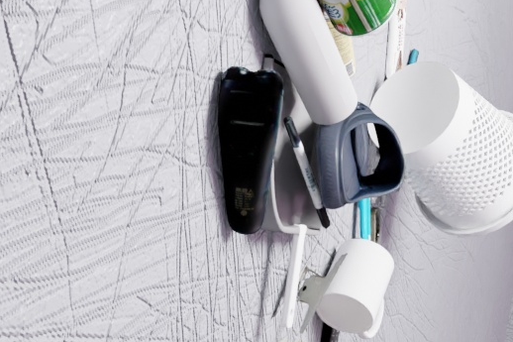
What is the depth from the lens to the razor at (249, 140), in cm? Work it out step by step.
Edges: (250, 70), (241, 233)
Real size parallel to the image plane ≈ 14.3 cm
Apparent size = √((250 - 241)² + (233 - 70)²) = 163 px
Focal length ≈ 910 px
Distance = focal length × real size / apparent size = 910 × 14.3 / 163 = 79.8 cm
